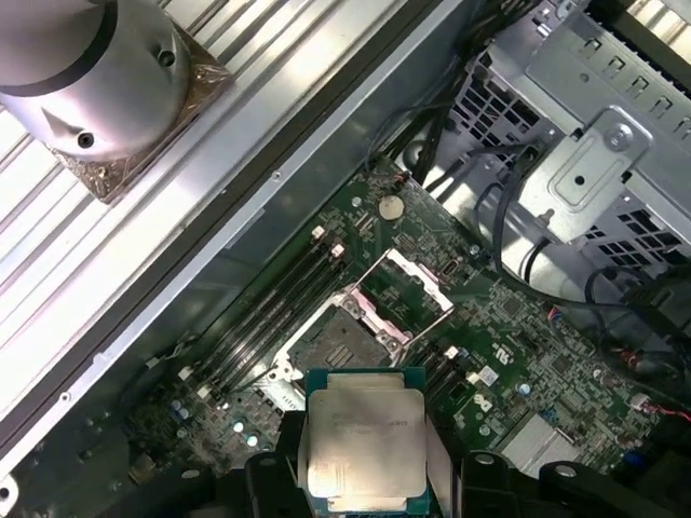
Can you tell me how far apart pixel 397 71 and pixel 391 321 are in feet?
0.621

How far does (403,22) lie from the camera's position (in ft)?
0.653

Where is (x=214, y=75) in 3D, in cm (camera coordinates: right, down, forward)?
(-11.1, -16.3, 36.7)

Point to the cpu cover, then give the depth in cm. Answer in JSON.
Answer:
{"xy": [421, 282], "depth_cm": 33.8}

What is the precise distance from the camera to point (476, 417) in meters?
0.329

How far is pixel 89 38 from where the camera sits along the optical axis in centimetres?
26.9

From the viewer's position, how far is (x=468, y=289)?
1.108ft

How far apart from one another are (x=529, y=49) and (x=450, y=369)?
22.7 centimetres

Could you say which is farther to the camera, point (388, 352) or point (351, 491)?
point (388, 352)

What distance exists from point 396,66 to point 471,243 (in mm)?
178

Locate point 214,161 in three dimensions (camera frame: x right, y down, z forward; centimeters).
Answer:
(-11.2, -8.9, 37.2)

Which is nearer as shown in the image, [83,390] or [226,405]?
[83,390]

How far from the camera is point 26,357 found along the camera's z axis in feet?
1.188

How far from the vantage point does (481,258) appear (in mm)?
339

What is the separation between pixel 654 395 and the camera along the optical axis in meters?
0.324

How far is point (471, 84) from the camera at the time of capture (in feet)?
0.978

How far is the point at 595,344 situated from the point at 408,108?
0.237 m

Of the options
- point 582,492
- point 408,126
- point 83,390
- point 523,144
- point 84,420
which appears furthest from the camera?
point 408,126
